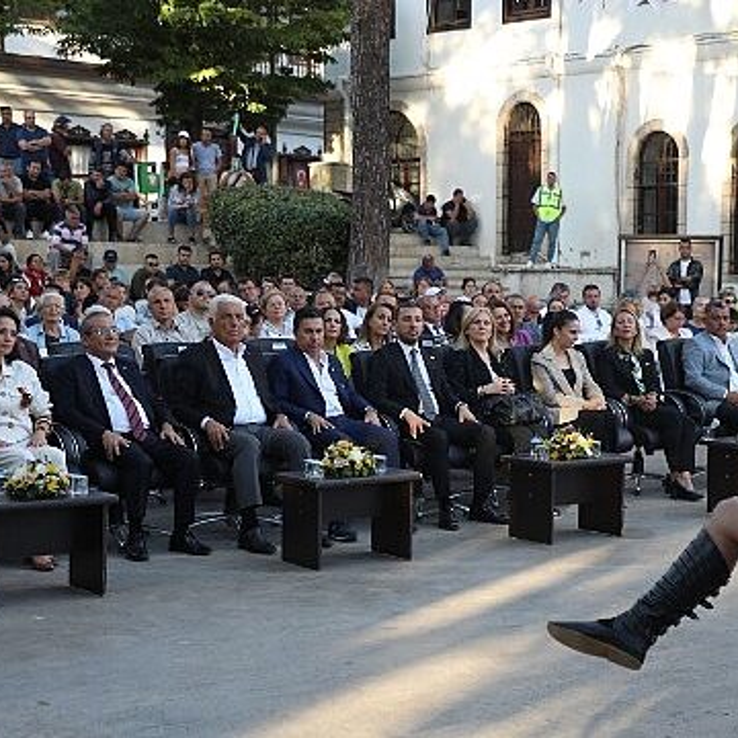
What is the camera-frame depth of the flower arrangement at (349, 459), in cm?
854.7
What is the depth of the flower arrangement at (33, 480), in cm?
749.2
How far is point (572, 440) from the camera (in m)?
9.414
